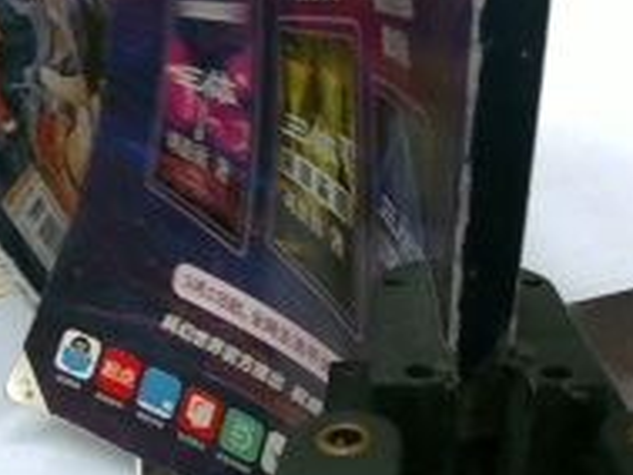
Prompt: Need depth of the point at (125, 423) from the camera.
1. 21 cm 2. 31 cm 3. 15 cm
Response: 1. 21 cm

Prompt: Measure the straight-line distance from the point at (621, 28) to the purple-covered magazine at pixel (262, 152).
1. 61 cm 2. 30 cm 3. 86 cm 4. 43 cm
Response: 2. 30 cm

Prompt: Does the gap between the lens and the purple-covered magazine at pixel (262, 152) exceed 20 cm?
1. No 2. Yes
Response: 1. No

Prompt: Depth estimate for the point at (169, 302), please.
1. 12 cm 2. 4 cm 3. 20 cm 4. 7 cm
Response: 3. 20 cm

Prompt: which one closer to camera, the point at (621, 28) or the point at (504, 155)?
1. the point at (504, 155) 2. the point at (621, 28)
Response: 1. the point at (504, 155)

Prompt: Given the point at (296, 235) and the point at (38, 239), return the one closer to the camera.
1. the point at (296, 235) 2. the point at (38, 239)
Response: 1. the point at (296, 235)

Prompt: Tell me the distance between the point at (232, 239) and the point at (169, 302).
1. 2 cm 2. 6 cm 3. 3 cm
Response: 3. 3 cm

